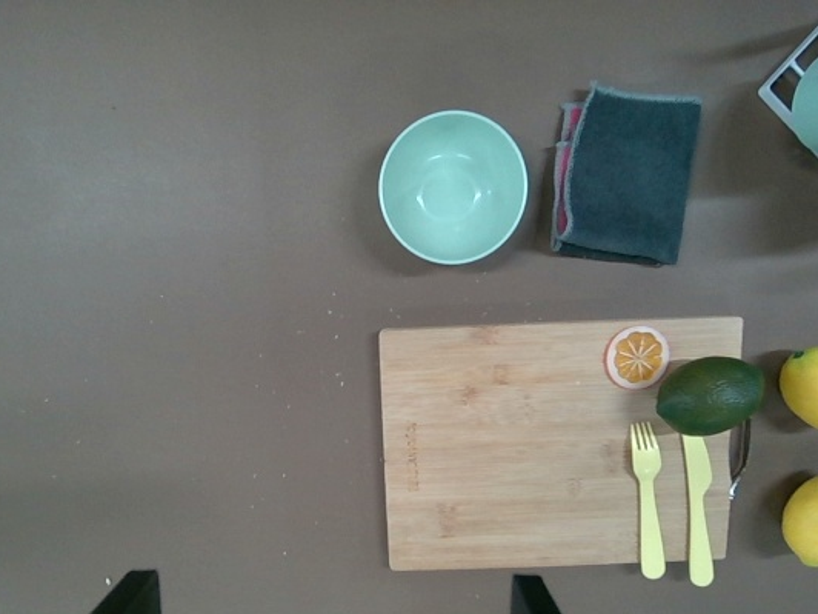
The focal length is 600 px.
7 centimeters: is the green bowl wider than that?
=> yes
Quick one: depth of the yellow fork?
=> 56.1 centimeters
Could you estimate how far the wooden cutting board is from the camera?
=> 55.8 centimeters
